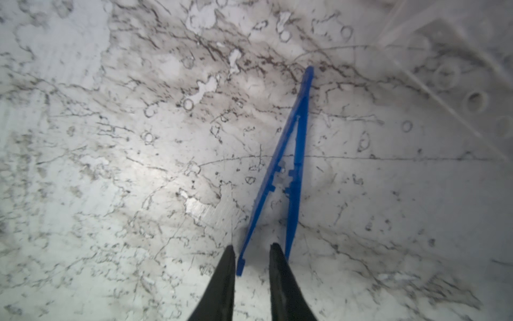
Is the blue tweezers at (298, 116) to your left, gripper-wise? no
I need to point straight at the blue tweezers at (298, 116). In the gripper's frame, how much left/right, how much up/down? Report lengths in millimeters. The gripper should go 26 mm right and 63 mm up.
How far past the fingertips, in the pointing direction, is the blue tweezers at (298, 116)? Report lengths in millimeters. Close to 26 mm.
